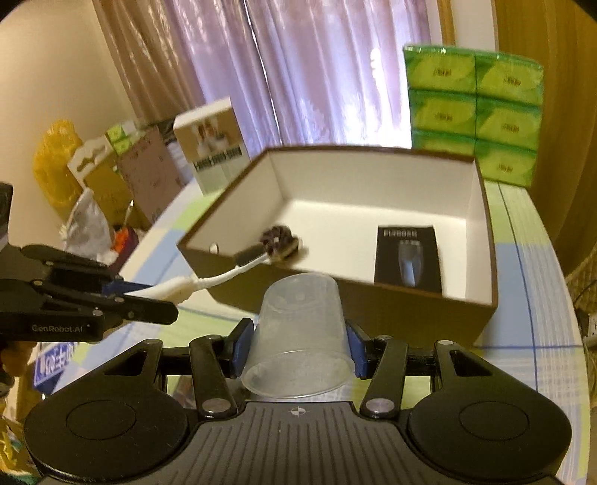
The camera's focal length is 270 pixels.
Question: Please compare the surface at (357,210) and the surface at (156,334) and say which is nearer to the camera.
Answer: The surface at (156,334).

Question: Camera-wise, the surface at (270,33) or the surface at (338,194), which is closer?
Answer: The surface at (338,194).

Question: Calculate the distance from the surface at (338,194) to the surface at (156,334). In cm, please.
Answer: 37.8 cm.

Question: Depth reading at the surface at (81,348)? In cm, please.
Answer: 38.7 cm.

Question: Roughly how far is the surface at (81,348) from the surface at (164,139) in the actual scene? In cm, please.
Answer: 126.3 cm.

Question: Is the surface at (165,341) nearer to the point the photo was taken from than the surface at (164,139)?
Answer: Yes.

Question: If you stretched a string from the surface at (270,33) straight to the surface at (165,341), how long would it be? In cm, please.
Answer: 140.4 cm.

